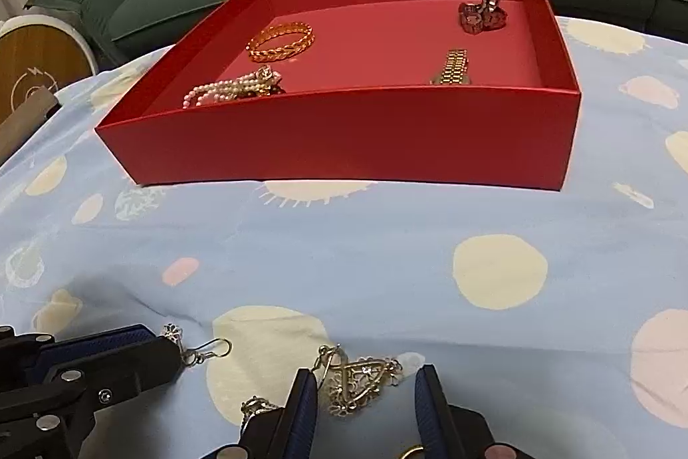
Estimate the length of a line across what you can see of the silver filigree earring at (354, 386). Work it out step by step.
Physical size ≈ 1.9 cm
Endpoints: (348, 414), (361, 357)
Size in pixels = √((361 - 348)² + (414 - 357)²) = 58 px
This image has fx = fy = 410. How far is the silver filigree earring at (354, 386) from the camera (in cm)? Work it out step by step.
Distance from the camera = focal length × physical size / size in pixels = 410 × 1.9 / 58 = 13.4 cm
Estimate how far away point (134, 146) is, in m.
0.190
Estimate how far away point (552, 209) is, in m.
0.152
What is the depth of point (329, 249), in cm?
16.4
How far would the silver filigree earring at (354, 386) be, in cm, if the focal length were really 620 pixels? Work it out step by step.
Distance from the camera = focal length × physical size / size in pixels = 620 × 1.9 / 58 = 20.3 cm
